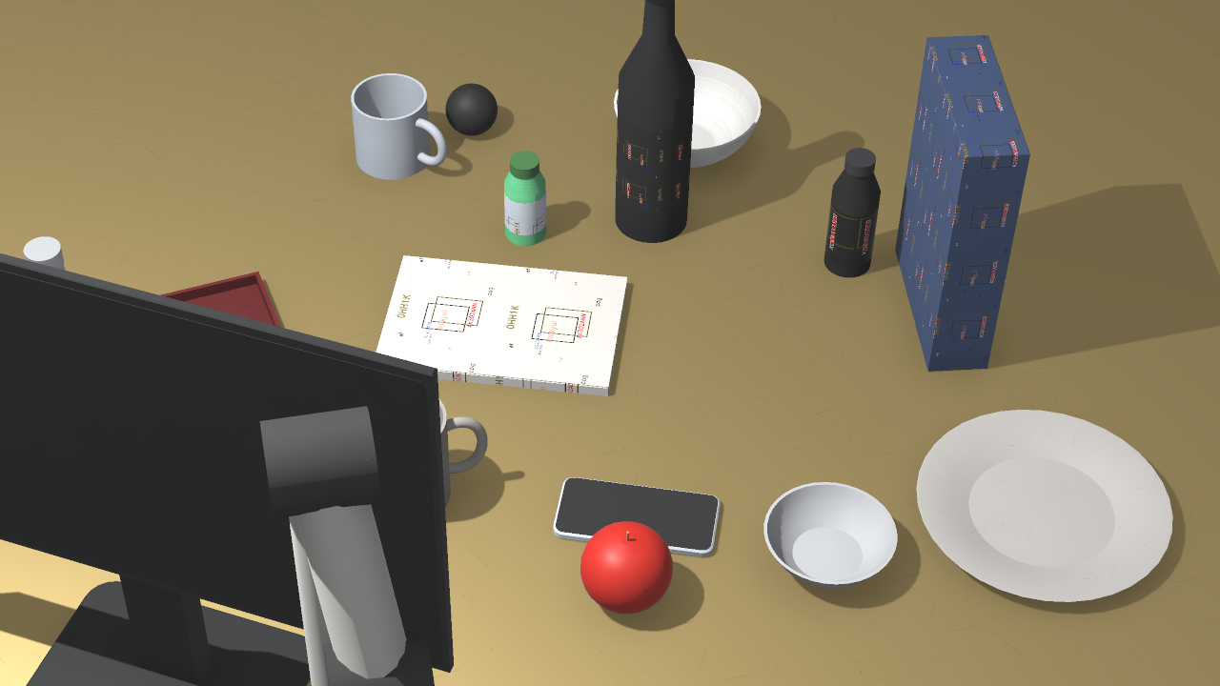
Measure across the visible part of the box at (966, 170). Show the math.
Physical span ≈ 32.8 cm
Edge pixels: (937, 371), (987, 36)
Apparent span = √((987 − 937)² + (371 − 36)²) = 339 px
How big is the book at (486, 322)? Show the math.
Physical span ≈ 23.1 cm
Edge pixels: (387, 313), (617, 336)
Apparent span = √((617 − 387)² + (336 − 313)²) = 231 px
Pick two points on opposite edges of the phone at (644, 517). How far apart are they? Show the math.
Physical span ≈ 14.5 cm
Edge pixels: (558, 506), (716, 527)
Apparent span = √((716 − 558)² + (527 − 506)²) = 159 px
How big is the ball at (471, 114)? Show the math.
Physical span ≈ 5.5 cm
Edge pixels: (471, 84), (471, 135)
Apparent span = 135 − 84 = 51 px
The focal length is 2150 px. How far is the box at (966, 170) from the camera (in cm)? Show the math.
Distance from the camera = focal length × physical span ÷ apparent span = 2150 × 32.8 ÷ 339 = 208.0 cm
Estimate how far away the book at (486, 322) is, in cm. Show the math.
Distance from the camera = focal length × physical span ÷ apparent span = 2150 × 23.1 ÷ 231 = 215.0 cm
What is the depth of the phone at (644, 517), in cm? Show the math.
Distance from the camera = focal length × physical span ÷ apparent span = 2150 × 14.5 ÷ 159 = 196.1 cm
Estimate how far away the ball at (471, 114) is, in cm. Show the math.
Distance from the camera = focal length × physical span ÷ apparent span = 2150 × 5.5 ÷ 51 = 231.9 cm
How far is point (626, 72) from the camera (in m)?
2.113
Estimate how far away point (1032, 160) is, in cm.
234.0
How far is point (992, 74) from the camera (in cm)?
200.0
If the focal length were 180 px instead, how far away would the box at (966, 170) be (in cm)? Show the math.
Distance from the camera = focal length × physical span ÷ apparent span = 180 × 32.8 ÷ 339 = 17.4 cm
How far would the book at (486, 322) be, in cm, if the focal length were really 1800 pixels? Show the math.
Distance from the camera = focal length × physical span ÷ apparent span = 1800 × 23.1 ÷ 231 = 180.0 cm
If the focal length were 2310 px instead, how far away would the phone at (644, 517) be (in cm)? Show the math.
Distance from the camera = focal length × physical span ÷ apparent span = 2310 × 14.5 ÷ 159 = 210.7 cm
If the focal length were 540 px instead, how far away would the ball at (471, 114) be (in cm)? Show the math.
Distance from the camera = focal length × physical span ÷ apparent span = 540 × 5.5 ÷ 51 = 58.2 cm
